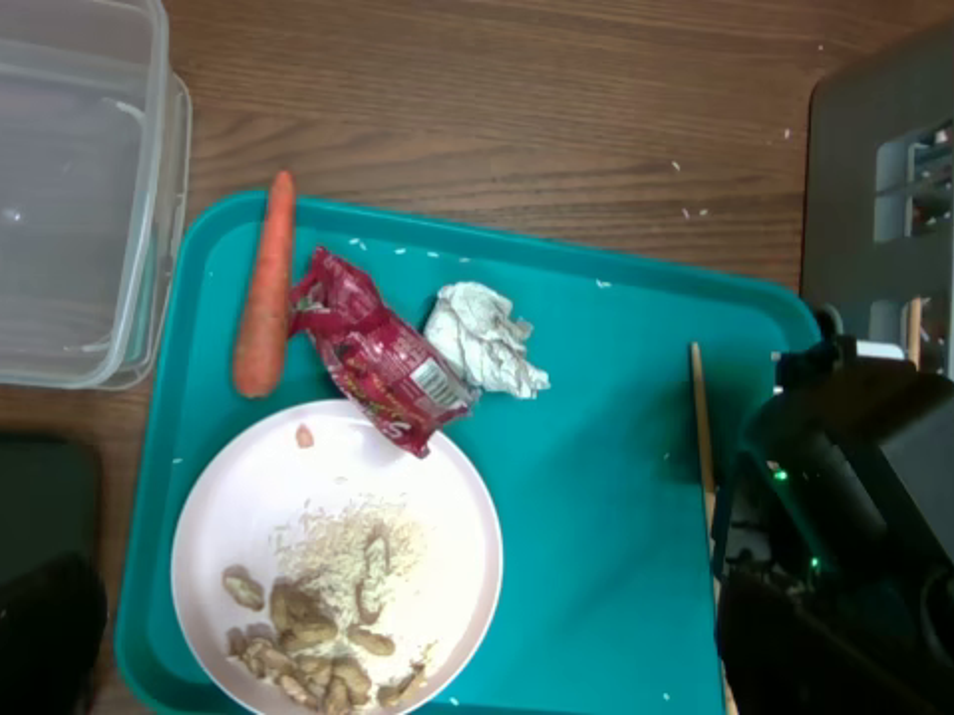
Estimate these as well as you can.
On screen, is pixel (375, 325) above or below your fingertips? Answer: above
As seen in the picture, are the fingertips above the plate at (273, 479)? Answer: no
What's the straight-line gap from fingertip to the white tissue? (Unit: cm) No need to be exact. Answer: 28 cm
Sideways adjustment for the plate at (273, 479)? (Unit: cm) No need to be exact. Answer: left: 8 cm
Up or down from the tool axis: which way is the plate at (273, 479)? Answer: down
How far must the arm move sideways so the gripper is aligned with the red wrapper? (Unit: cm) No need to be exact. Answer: left: 1 cm
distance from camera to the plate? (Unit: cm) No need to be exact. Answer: 38 cm
